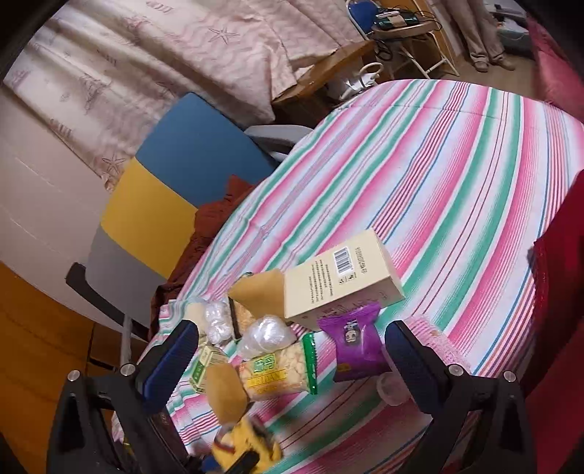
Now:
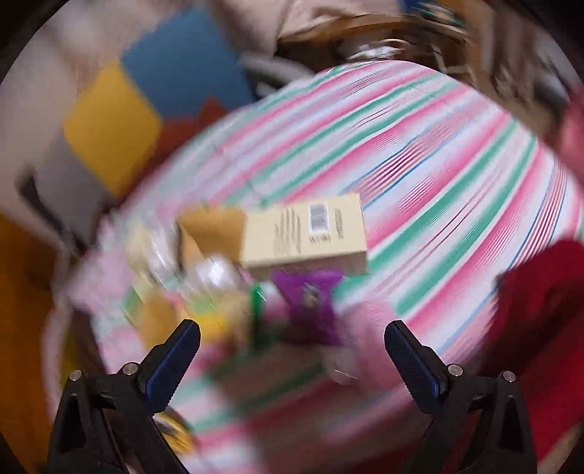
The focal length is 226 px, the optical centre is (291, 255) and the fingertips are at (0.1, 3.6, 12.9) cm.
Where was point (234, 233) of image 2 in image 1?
[276, 293]
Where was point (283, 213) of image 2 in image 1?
[313, 265]
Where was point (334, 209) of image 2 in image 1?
[354, 249]
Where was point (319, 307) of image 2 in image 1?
[361, 339]
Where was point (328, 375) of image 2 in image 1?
[384, 401]
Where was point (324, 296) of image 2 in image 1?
[364, 329]
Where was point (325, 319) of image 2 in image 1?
[370, 349]
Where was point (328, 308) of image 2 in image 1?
[371, 338]
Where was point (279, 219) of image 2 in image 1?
[311, 271]
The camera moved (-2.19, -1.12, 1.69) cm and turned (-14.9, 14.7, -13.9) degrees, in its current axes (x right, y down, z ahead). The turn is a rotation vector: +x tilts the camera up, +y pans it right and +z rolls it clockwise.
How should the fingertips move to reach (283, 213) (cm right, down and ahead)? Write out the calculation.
Match in image 1: (313, 265)
Lens distortion: small
Corrected for the turn = (313, 265) rotated by (14.9, -14.7, 13.9) degrees = (259, 204)
Disparity in x = 259 - 283 = -24 px
Pixels from centre = 259 - 291 = -32 px
Depth = (focal length * move right - pixels from centre * move ahead) / disparity = (226 * (-2.19) - (-32) * 1.69) / (-24) = (-494.94 - (-54.08)) / (-24) = -440.86 / (-24) = 18.4 cm
Right of the camera = (x - centre x) * depth / focal length = (283 - 291) * 18.4 / 226 = -0.7 cm
Down from the camera = (y - centre y) * depth / focal length = (213 - 255) * 18.4 / 226 = -3.4 cm
From the fingertips = (right, down, depth) - fingertips = (-0.7, -3.4, 18.4) - (0.1, 3.6, 12.9) = (-0.8, -7.0, 5.5) cm
Is that point where the fingertips would close? no
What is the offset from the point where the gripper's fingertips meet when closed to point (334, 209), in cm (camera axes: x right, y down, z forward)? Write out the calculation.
Match in image 1: (354, 249)
Lens distortion: small
Corrected for the turn = (354, 249) rotated by (14.9, -14.7, 13.9) degrees = (303, 199)
Disparity in x = 303 - 334 = -31 px
Pixels from centre = 303 - 291 = 12 px
Depth = (focal length * move right - pixels from centre * move ahead) / disparity = (226 * (-2.19) - 12 * 1.69) / (-31) = (-494.94 - 20.28) / (-31) = -515.22 / (-31) = 16.6 cm
Right of the camera = (x - centre x) * depth / focal length = (334 - 291) * 16.6 / 226 = 3.2 cm
Down from the camera = (y - centre y) * depth / focal length = (209 - 255) * 16.6 / 226 = -3.4 cm
From the fingertips = (right, down, depth) - fingertips = (3.2, -3.4, 16.6) - (0.1, 3.6, 12.9) = (3.1, -7.0, 3.7) cm
Is that point where the fingertips would close? no
